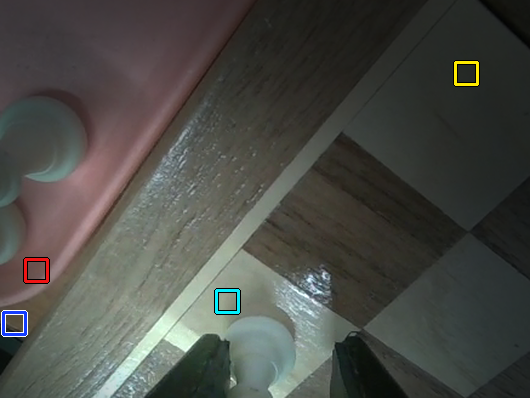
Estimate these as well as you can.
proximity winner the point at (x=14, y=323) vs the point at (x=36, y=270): The point at (x=36, y=270).
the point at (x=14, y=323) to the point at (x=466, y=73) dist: 133mm.
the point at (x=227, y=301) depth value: 98mm.
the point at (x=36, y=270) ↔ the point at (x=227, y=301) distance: 51mm.
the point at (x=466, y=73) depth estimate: 75mm.
